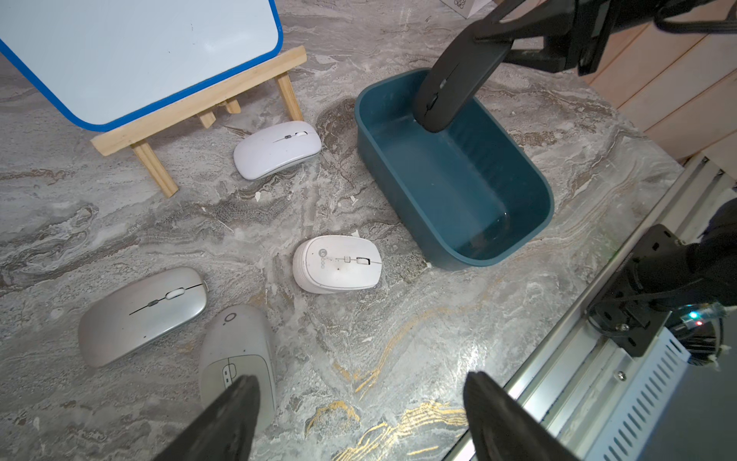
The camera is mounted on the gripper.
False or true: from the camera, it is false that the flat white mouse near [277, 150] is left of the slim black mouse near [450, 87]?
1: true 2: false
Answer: 2
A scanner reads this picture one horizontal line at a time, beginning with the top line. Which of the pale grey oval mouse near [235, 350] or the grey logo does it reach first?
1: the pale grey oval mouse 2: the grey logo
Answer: 2
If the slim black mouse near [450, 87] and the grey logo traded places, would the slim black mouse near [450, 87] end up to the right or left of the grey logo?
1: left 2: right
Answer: 1
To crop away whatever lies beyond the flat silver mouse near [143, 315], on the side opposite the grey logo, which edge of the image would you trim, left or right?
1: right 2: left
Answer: 2
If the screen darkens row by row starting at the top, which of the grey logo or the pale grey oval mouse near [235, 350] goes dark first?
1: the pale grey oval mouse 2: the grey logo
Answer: 2
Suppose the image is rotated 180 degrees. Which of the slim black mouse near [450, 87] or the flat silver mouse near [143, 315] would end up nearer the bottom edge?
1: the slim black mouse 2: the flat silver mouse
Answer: 1
